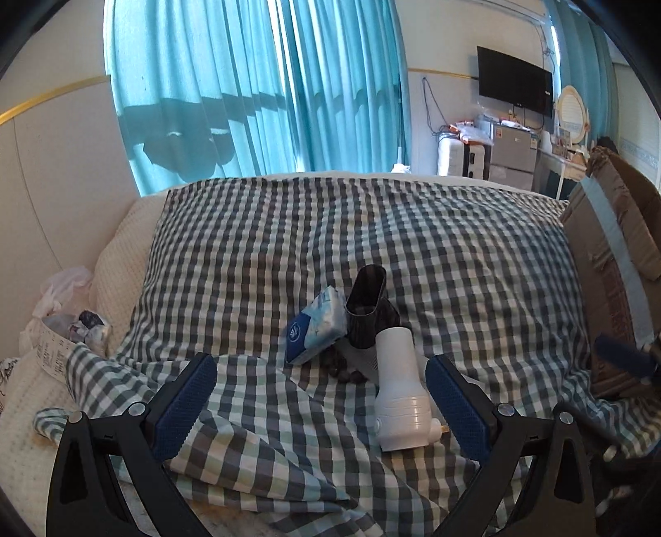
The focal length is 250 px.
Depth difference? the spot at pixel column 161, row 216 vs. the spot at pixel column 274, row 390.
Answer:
Approx. 19.8 cm.
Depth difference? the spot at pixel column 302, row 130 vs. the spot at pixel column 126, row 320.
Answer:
Approx. 155.3 cm.
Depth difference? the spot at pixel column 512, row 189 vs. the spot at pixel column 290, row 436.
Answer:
Approx. 22.1 cm.
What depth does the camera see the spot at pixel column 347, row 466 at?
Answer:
Approx. 14.6 cm.
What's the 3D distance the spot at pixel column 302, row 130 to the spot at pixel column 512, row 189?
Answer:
Approx. 189.8 cm.
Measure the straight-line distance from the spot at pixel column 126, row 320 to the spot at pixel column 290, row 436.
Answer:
Approx. 30.2 cm.
